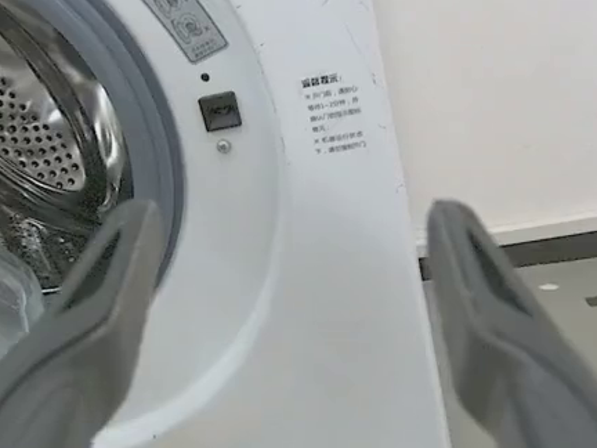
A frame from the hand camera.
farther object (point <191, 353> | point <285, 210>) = point <191, 353>
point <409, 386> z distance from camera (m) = 0.470
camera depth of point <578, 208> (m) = 0.972
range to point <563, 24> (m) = 0.853
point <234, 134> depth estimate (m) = 0.408
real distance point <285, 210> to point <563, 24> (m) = 0.607
